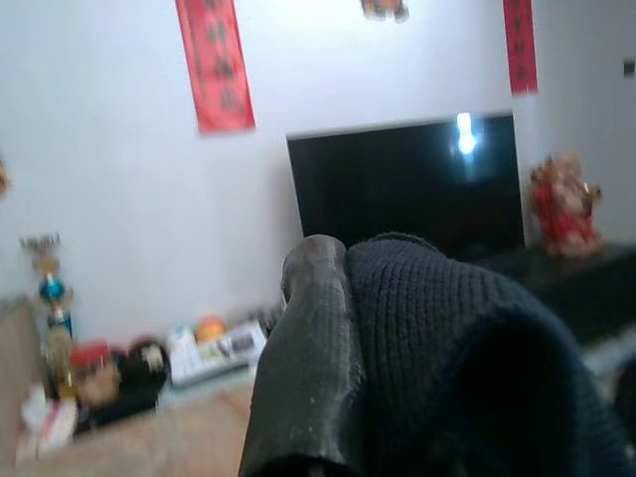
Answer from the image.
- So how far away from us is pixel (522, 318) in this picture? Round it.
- 9 cm.
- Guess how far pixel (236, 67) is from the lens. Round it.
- 127 cm.
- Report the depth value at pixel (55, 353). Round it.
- 103 cm.
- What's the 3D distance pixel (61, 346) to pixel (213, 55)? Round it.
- 94 cm.
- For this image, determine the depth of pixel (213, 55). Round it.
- 124 cm.
